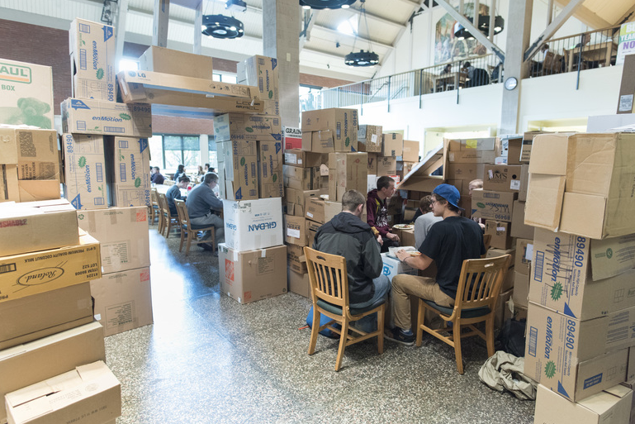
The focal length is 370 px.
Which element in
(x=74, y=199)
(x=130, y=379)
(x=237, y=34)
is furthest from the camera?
(x=237, y=34)

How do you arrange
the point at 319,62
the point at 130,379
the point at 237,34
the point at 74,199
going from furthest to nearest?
the point at 319,62 → the point at 237,34 → the point at 74,199 → the point at 130,379

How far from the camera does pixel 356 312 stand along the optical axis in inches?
99.6

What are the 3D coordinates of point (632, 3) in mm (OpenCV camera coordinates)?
(10244, -6756, 11870)

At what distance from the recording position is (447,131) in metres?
11.5

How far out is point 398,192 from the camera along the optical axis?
5086 mm

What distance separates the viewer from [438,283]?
257 cm

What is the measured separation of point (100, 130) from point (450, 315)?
2951 millimetres

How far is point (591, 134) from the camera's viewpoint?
138 cm

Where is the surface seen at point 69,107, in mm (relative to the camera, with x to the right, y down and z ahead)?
(-1857, -787, 2772)

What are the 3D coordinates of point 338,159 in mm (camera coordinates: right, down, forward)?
(200, -491, 3418)

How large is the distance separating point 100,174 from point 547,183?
3.06 meters

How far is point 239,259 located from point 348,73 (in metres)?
15.1

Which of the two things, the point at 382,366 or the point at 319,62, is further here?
the point at 319,62

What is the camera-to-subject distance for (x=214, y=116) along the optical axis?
3794mm

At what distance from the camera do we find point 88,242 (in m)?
1.70

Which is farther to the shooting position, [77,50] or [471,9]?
[471,9]

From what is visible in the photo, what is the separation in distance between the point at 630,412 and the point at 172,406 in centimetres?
233

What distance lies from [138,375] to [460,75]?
10.0 m

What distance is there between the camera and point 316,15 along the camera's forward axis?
13.0 m

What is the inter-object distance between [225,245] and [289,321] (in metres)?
1.13

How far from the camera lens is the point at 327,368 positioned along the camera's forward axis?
8.30 feet

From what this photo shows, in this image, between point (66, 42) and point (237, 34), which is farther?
point (66, 42)
